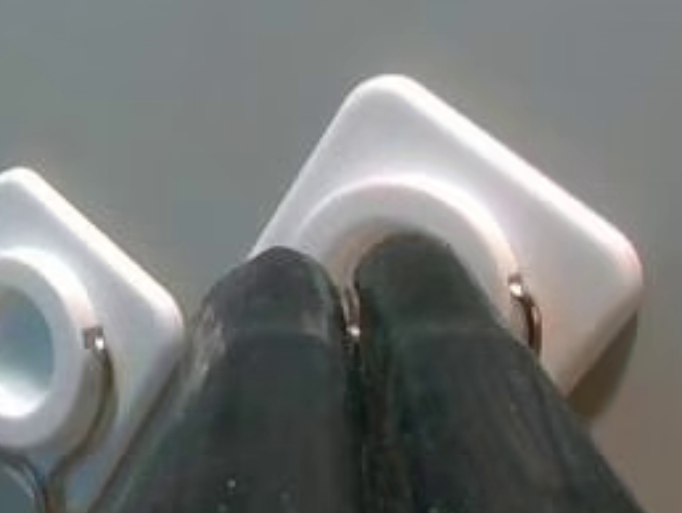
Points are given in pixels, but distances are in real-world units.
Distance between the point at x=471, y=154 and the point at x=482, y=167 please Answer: 0.002 m.
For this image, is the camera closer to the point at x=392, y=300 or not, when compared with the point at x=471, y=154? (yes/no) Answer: Yes.
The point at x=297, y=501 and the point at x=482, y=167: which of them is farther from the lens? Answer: The point at x=482, y=167.
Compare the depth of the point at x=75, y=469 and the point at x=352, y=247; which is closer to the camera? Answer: The point at x=352, y=247.
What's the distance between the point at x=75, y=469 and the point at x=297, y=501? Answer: 0.091 m.
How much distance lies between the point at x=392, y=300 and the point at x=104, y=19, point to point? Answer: 0.072 m.
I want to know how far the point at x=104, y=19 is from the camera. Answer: 0.138 m.
